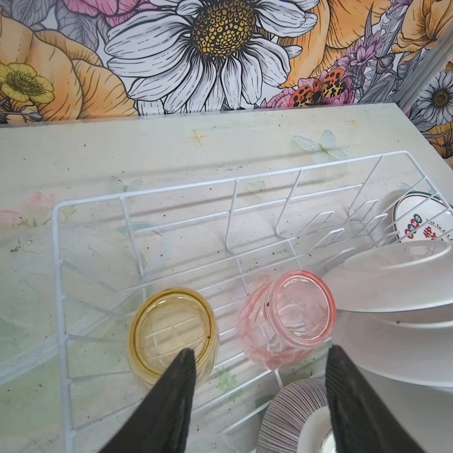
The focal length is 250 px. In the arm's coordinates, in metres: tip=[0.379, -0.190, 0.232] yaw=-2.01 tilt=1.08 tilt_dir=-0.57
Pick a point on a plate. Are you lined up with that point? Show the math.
Plate: pixel (416, 274)
Where the gripper would land if lowered straight down: (208, 390)
Error right in the image: about 0.164 m
Error up in the image: about 0.079 m
Image right, in the arm's axes = (cos(yaw), sin(yaw)) = (cos(-2.01), sin(-2.01)) = (-0.425, -0.905)
Image up, in the arm's axes = (-sin(yaw), cos(yaw)) = (0.905, -0.425)
Move = error right * image right + error up * image up = 0.164 * (-0.425, -0.905) + 0.079 * (0.905, -0.425) = (0.002, -0.182) m
Goal = tip + move = (0.379, -0.190) + (0.002, -0.182) = (0.381, -0.372) m
Length of the move = sqrt(0.002^2 + (-0.182)^2) = 0.182 m
Lined up (within 0.02 m)? 0.182 >= 0.02, so no
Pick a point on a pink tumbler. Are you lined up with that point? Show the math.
Pink tumbler: pixel (287, 313)
Where the gripper would land if lowered straight down: (208, 390)
Error right in the image: about 0.050 m
Error up in the image: about 0.048 m
Image right, in the arm's axes = (cos(yaw), sin(yaw)) = (cos(-2.01), sin(-2.01)) = (-0.425, -0.905)
Image up, in the arm's axes = (-sin(yaw), cos(yaw)) = (0.905, -0.425)
Move = error right * image right + error up * image up = 0.050 * (-0.425, -0.905) + 0.048 * (0.905, -0.425) = (0.022, -0.066) m
Goal = tip + move = (0.379, -0.190) + (0.022, -0.066) = (0.401, -0.256) m
Length of the move = sqrt(0.022^2 + (-0.066)^2) = 0.070 m
Lined up (within 0.02 m)? 0.070 >= 0.02, so no
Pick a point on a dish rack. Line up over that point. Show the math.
Dish rack: pixel (217, 234)
Where the gripper would land if lowered straight down: (208, 390)
Error right in the image: about -0.008 m, ignoring height (the point only appears right of the landing spot because of the viewpoint)
Error up in the image: about 0.174 m
Image right, in the arm's axes = (cos(yaw), sin(yaw)) = (cos(-2.01), sin(-2.01)) = (-0.425, -0.905)
Image up, in the arm's axes = (-sin(yaw), cos(yaw)) = (0.905, -0.425)
Move = error right * image right + error up * image up = -0.008 * (-0.425, -0.905) + 0.174 * (0.905, -0.425) = (0.161, -0.067) m
Goal = tip + move = (0.379, -0.190) + (0.161, -0.067) = (0.540, -0.257) m
Length of the move = sqrt(0.161^2 + (-0.067)^2) = 0.174 m
Lined up before the move (within 0.02 m)? 0.174 >= 0.02, so no
